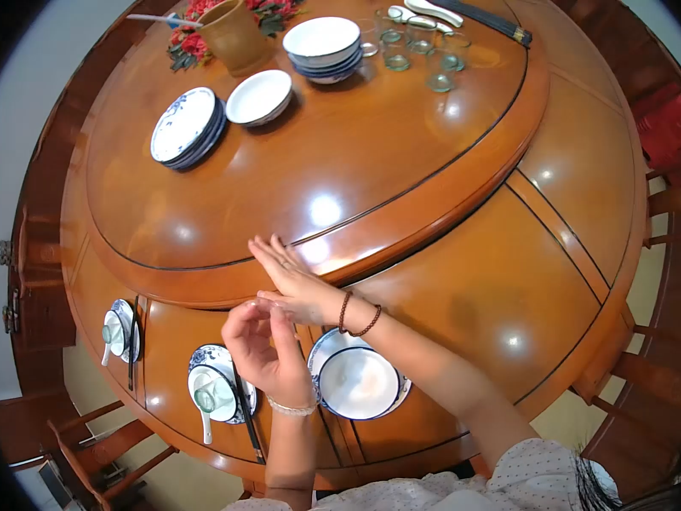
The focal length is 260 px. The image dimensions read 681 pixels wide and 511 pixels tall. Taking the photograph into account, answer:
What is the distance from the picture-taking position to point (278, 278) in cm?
28.3

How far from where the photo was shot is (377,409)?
33.0 cm

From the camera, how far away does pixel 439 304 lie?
37.5cm

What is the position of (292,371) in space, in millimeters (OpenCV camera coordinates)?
(-40, 93, 195)

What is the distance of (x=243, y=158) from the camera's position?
40.2cm

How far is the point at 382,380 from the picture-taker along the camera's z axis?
14.05 inches

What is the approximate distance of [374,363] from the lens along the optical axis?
0.367 meters

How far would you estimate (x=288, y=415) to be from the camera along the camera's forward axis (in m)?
0.216

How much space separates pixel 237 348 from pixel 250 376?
2.8 centimetres

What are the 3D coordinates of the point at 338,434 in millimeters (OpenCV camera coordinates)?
(-8, 311, 377)

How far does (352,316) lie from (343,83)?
372 mm

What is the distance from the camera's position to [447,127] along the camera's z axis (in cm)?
33.5

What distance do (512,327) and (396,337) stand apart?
0.767ft

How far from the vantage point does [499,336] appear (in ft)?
1.121

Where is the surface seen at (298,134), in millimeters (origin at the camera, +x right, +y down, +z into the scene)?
(-70, -194, 385)
